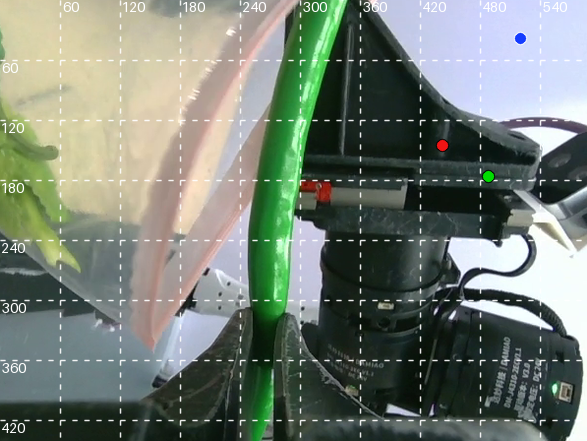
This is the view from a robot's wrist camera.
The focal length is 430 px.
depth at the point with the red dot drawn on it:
17.3 cm
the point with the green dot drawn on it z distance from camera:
17.1 cm
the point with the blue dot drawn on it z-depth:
88.3 cm
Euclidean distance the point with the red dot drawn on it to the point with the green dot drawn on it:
2.2 cm
